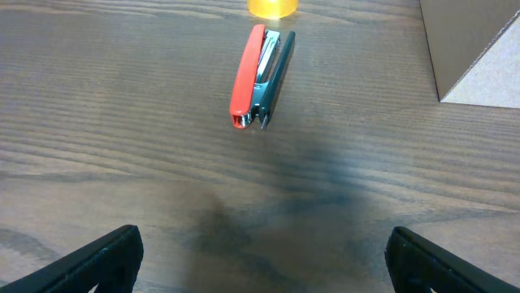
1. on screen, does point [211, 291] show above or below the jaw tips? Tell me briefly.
In the photo, point [211, 291] is below the jaw tips.
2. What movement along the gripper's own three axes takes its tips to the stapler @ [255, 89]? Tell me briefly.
Move 5 mm left, 22 mm up and 132 mm forward.
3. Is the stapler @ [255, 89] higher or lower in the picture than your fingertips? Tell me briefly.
The stapler @ [255, 89] is higher in the picture.
